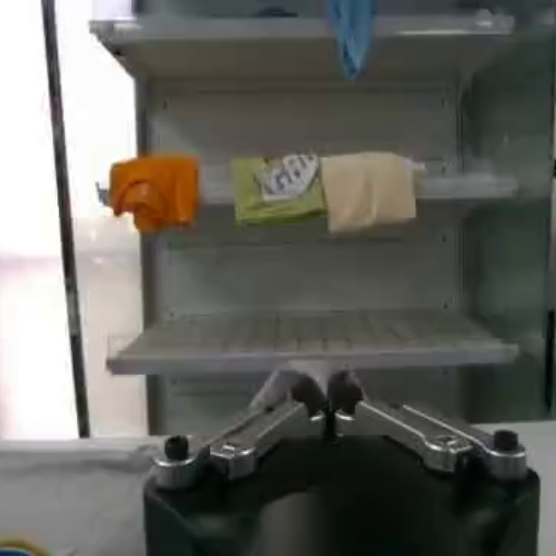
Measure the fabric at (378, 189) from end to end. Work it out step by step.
True size ~ 18.4 cm
Opposite edges: (325, 195), (412, 186)
Size in pixels = sqrt((412 - 325)**2 + (195 - 186)**2) = 87 px
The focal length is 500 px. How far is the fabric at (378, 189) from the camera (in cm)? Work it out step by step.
Distance = focal length * true size / size in pixels = 500 * 18.4 / 87 = 105.7 cm
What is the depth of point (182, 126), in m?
1.414
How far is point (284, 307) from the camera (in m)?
1.451
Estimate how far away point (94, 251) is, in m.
1.645
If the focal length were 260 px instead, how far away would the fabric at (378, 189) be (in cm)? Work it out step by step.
Distance = focal length * true size / size in pixels = 260 * 18.4 / 87 = 55.0 cm
